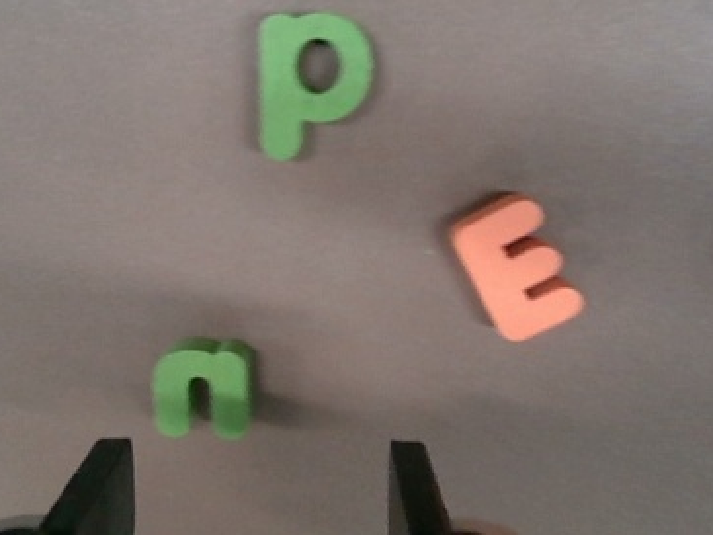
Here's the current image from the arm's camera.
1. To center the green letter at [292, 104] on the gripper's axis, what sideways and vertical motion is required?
Right 0.3in and up 3.4in
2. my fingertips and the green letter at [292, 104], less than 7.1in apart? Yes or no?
Yes
